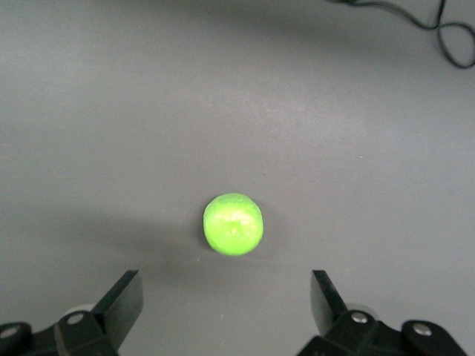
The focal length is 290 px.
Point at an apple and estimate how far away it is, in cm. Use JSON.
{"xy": [234, 225], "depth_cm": 31.6}
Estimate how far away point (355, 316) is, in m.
0.10
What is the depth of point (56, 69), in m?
0.37
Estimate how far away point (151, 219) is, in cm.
38.2
